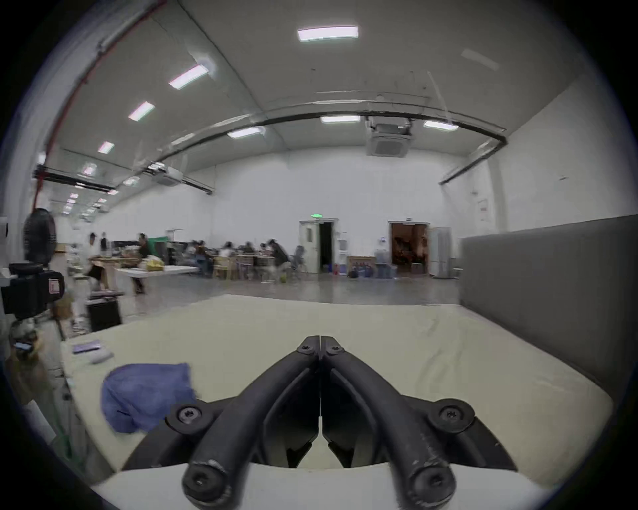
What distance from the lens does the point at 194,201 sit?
26.789ft

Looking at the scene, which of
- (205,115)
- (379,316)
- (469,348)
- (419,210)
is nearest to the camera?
(469,348)

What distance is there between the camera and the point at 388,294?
4.03 m

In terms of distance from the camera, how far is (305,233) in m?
7.31

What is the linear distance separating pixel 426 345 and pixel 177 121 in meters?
7.75

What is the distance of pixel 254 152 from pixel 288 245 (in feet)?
14.66

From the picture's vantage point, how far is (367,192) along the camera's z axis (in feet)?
22.57

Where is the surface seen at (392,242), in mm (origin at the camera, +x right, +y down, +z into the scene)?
(2992, -496, 7290)

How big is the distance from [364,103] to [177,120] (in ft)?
19.42

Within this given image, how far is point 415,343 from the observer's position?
0.69m

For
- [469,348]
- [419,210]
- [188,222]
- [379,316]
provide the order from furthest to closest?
1. [188,222]
2. [419,210]
3. [379,316]
4. [469,348]

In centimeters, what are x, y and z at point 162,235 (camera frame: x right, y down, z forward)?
(-913.8, -112.3, 855.6)

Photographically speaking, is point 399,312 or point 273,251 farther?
point 273,251

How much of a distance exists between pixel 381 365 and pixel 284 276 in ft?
15.17

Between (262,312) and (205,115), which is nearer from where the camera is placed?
(262,312)

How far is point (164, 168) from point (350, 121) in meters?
6.29

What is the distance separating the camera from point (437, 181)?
6.37 metres

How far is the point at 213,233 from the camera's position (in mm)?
7973

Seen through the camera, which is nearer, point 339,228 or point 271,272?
point 271,272

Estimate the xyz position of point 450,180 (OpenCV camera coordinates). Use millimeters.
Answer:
(4982, -2849, 5689)

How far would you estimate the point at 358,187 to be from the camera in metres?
6.93

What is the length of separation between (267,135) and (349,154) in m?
3.34

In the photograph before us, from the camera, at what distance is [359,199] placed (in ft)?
22.75
